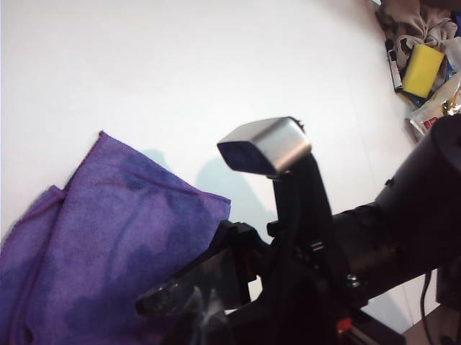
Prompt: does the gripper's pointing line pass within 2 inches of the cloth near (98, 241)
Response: no

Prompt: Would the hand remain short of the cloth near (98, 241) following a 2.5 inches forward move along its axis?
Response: yes

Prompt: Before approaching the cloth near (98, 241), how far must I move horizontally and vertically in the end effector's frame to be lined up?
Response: left by 3.8 inches, then down by 3.4 inches

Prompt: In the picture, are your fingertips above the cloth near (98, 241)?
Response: no

